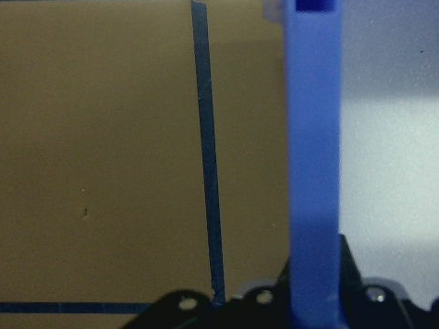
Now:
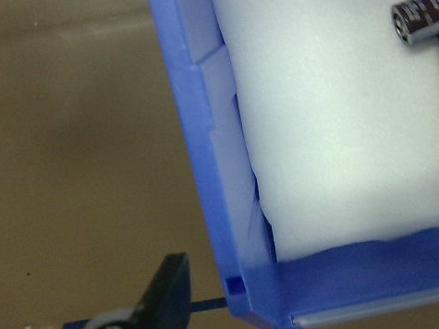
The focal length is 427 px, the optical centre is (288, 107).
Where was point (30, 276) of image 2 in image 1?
out of view
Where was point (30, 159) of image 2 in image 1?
out of view
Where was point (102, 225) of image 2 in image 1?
out of view
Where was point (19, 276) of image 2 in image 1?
out of view
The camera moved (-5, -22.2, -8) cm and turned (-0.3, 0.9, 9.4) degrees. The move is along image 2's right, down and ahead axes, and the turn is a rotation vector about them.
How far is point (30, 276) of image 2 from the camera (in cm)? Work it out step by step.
In image 1: out of view, so can't triangulate
Estimated depth ≈ 34.6 cm
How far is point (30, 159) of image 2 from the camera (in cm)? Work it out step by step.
In image 1: out of view, so can't triangulate
Estimated depth ≈ 32.3 cm
